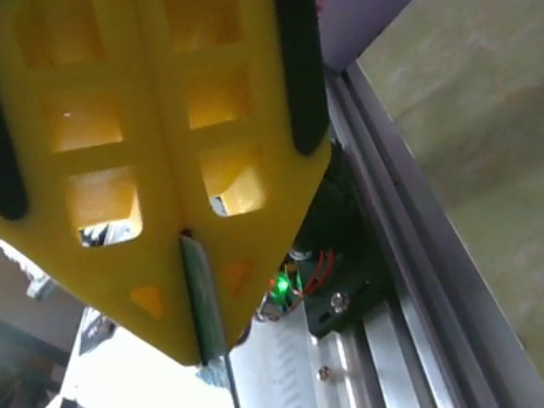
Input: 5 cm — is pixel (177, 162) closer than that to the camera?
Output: no
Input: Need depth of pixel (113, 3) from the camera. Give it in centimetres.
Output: 7 cm from the camera.
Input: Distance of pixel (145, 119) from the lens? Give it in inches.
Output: The depth is 3 in.
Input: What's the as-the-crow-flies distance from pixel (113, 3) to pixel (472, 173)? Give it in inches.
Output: 13 in
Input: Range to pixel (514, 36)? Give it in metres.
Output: Estimated at 0.41 m.
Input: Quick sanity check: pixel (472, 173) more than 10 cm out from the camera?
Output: yes
